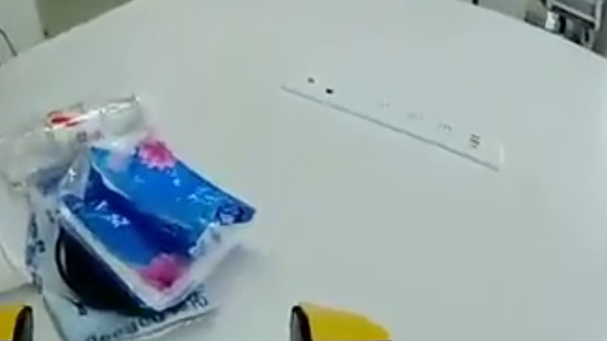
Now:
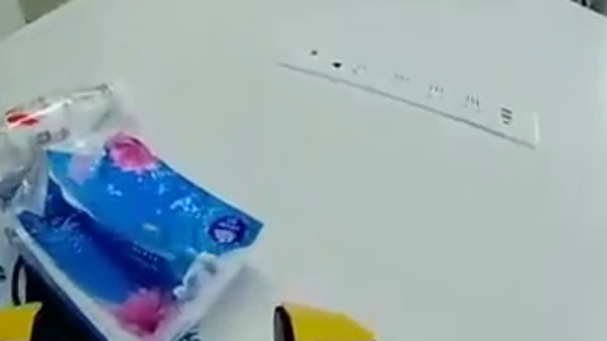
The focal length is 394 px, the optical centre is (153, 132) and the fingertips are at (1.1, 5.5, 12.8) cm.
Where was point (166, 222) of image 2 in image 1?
[182, 207]
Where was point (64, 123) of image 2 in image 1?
[98, 127]
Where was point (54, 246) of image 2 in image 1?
[93, 222]
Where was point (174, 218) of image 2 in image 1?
[188, 205]
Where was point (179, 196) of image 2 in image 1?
[194, 189]
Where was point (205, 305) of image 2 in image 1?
[210, 267]
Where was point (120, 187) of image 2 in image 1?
[144, 177]
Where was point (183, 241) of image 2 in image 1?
[196, 217]
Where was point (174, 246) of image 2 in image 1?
[189, 219]
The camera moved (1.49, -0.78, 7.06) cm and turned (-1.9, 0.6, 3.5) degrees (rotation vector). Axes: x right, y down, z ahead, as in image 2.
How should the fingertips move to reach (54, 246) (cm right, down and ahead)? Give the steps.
Match in image 1: (93, 222)
Lens distortion: too large to triangulate
Estimated depth ≈ 22.9 cm
Right of the camera ≈ -6.0 cm
Down from the camera ≈ 7.0 cm
From the fingertips = (right, down, depth) - fingertips = (-6.0, 7.0, 22.9) - (1.1, 5.5, 12.8) = (-7.1, 1.5, 10.1) cm
Would the fingertips close on that exact spot? no
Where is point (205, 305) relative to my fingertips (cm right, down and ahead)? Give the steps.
Match in image 1: (210, 267)
Lens distortion: too large to triangulate
Estimated depth ≈ 18.0 cm
Right of the camera ≈ 2.6 cm
Down from the camera ≈ 8.5 cm
From the fingertips = (right, down, depth) - fingertips = (2.6, 8.5, 18.0) - (1.1, 5.5, 12.8) = (1.5, 3.0, 5.2) cm
Would the fingertips close on that exact spot? no
